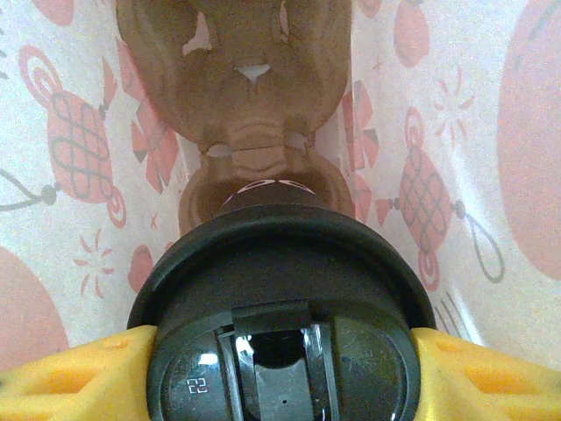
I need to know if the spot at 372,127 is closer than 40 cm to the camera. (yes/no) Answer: Yes.
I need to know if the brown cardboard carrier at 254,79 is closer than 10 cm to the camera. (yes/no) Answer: No.
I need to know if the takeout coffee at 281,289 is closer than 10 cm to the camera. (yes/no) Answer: Yes.
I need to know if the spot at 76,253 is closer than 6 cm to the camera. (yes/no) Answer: No.
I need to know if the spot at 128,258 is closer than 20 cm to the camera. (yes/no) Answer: Yes.
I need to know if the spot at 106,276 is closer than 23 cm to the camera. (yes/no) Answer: Yes.
